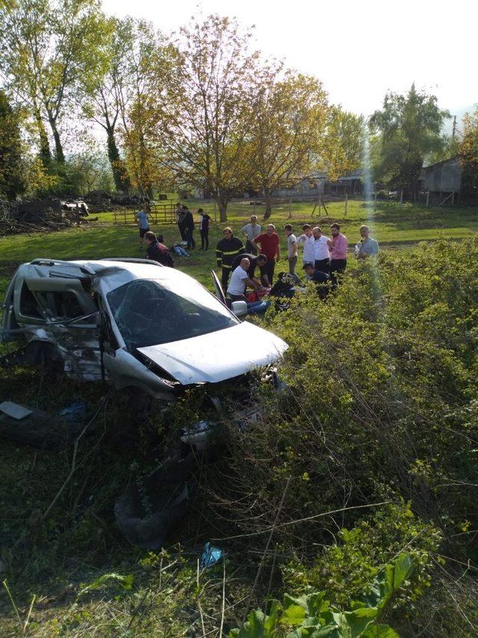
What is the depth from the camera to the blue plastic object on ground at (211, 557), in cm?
384.0
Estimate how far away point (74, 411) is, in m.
5.918
